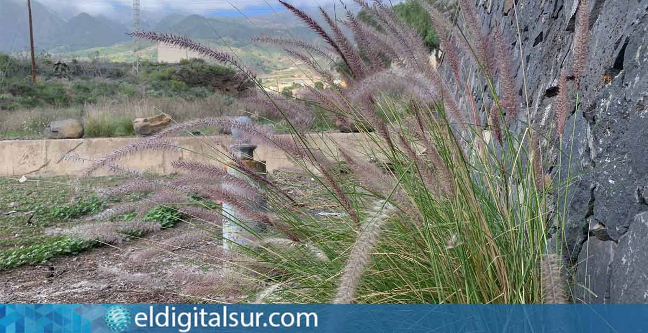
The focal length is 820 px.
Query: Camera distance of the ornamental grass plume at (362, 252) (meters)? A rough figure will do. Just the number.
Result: 1.6
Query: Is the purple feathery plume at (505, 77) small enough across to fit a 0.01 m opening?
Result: no
